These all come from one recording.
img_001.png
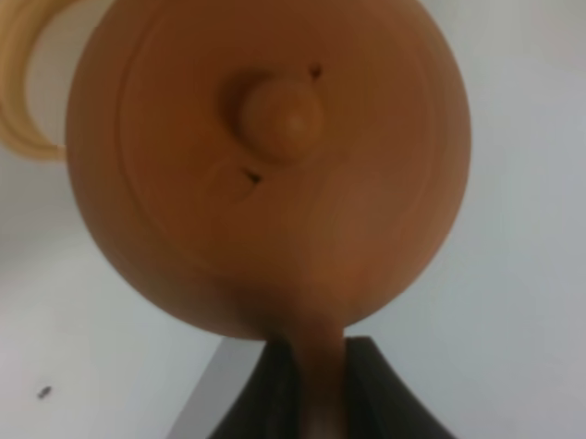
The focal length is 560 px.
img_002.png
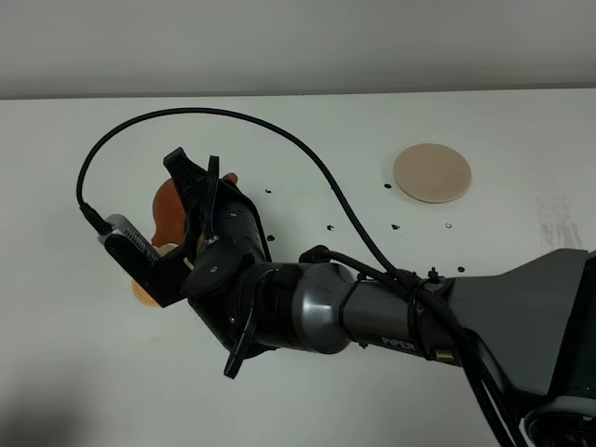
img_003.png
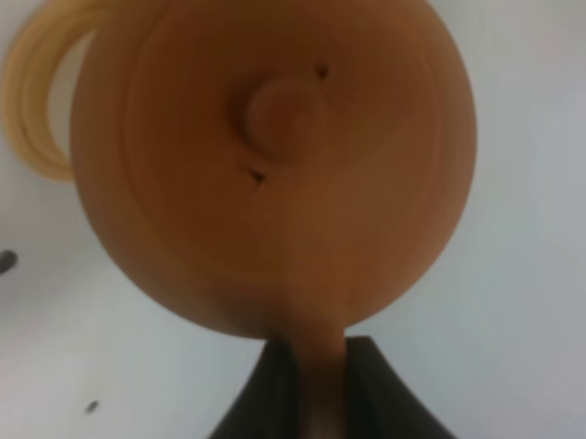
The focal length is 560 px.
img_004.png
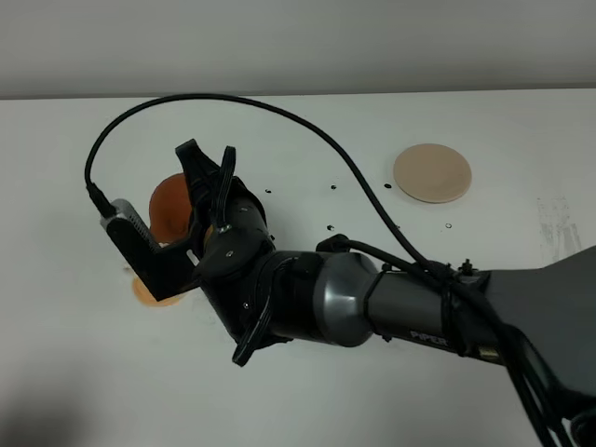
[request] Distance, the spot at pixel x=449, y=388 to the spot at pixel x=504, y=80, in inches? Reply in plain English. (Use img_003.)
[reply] Looks like 9.9 inches.
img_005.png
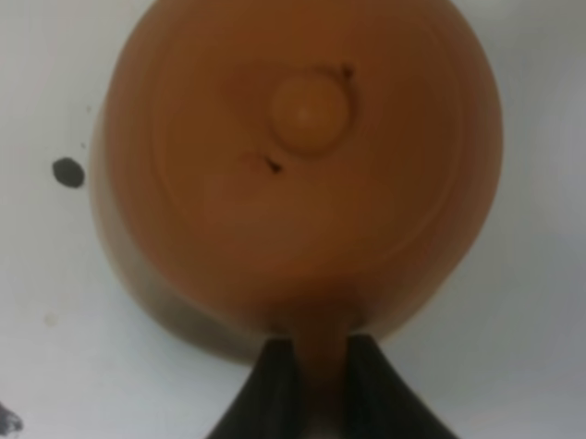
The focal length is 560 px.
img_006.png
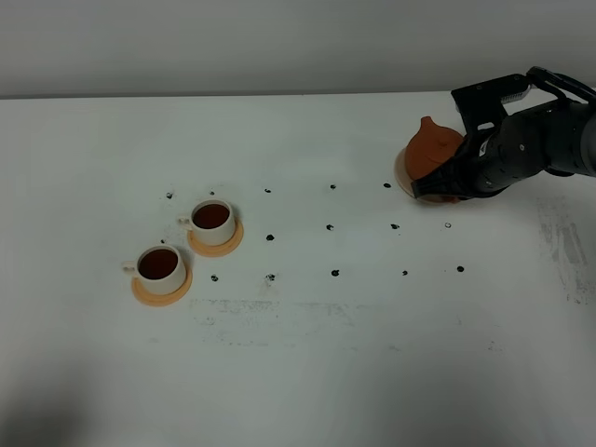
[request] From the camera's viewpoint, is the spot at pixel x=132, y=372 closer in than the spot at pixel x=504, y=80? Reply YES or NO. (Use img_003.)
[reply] YES.
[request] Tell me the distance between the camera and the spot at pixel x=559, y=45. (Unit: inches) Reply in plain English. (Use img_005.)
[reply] That's 7.6 inches.
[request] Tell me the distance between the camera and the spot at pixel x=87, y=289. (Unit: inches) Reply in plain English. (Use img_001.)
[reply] Approximately 11.2 inches.
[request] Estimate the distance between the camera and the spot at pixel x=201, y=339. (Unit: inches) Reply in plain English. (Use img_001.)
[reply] It's 16.8 inches away.
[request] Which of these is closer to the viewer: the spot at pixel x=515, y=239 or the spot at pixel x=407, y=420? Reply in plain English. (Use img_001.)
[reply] It looks like the spot at pixel x=407, y=420 is nearer.
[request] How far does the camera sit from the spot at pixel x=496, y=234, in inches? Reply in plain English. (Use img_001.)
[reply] The spot at pixel x=496, y=234 sits about 17.6 inches away.
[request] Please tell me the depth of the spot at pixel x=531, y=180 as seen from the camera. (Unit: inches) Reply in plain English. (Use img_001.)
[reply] The spot at pixel x=531, y=180 sits about 17.1 inches away.
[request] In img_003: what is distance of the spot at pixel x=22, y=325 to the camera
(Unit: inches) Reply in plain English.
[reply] About 9.4 inches from the camera.
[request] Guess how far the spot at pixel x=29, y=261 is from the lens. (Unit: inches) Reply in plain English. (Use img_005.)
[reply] Around 6.7 inches.
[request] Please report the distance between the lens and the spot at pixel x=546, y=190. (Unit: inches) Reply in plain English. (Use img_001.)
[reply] It's about 17.1 inches away.
